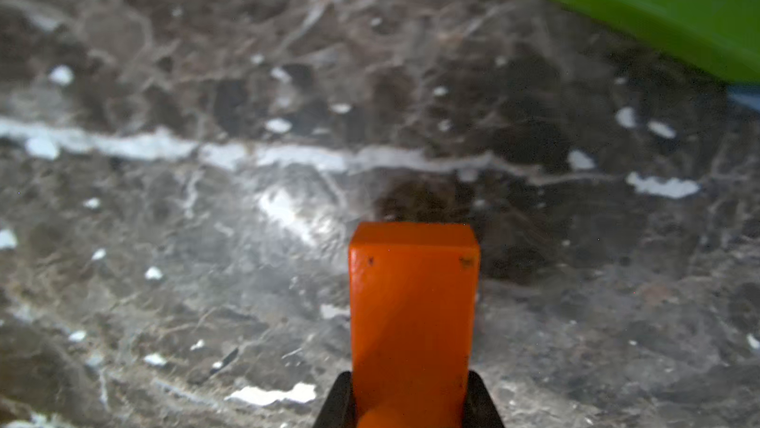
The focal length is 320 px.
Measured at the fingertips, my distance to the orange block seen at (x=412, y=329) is 3.3 cm.
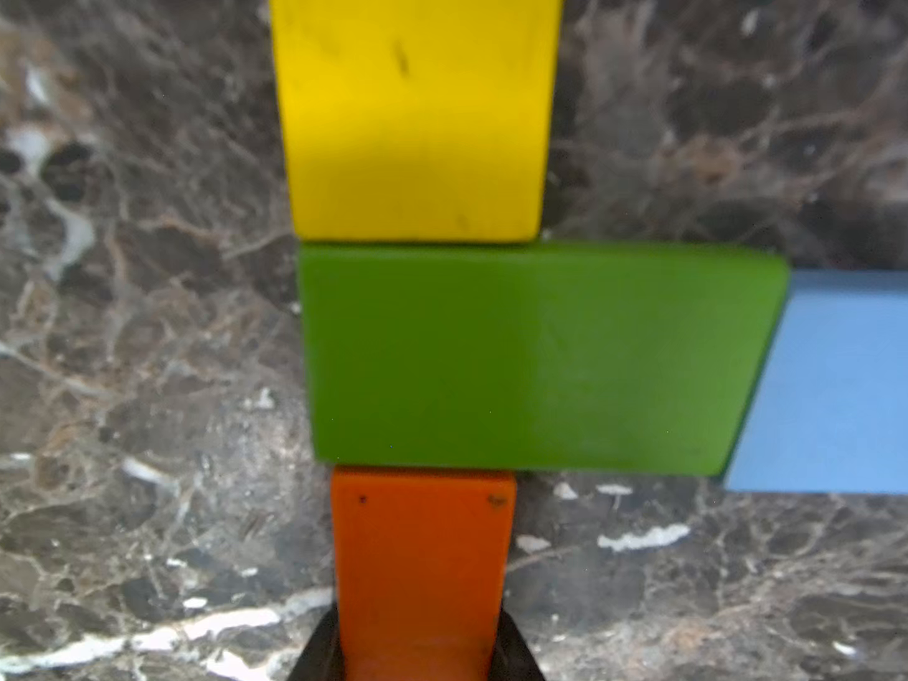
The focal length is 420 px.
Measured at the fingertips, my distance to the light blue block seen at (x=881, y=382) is 8.9 cm.
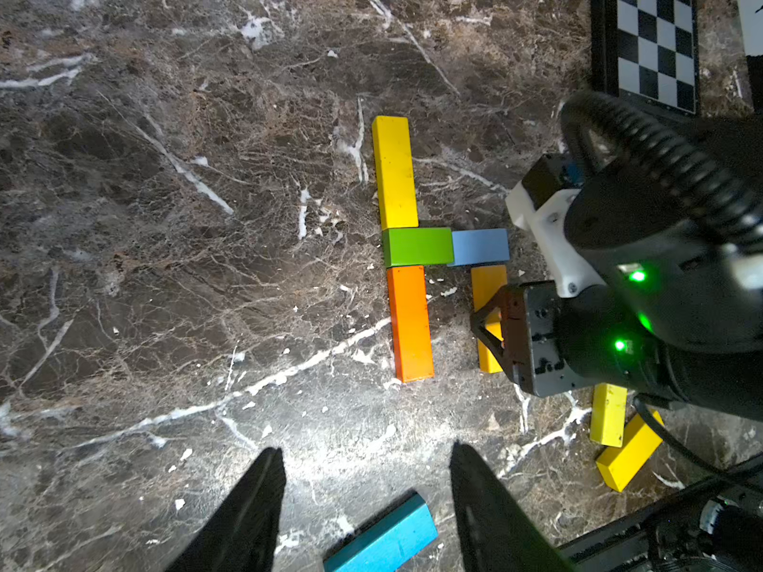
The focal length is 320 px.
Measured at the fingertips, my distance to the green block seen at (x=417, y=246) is 19.9 cm.
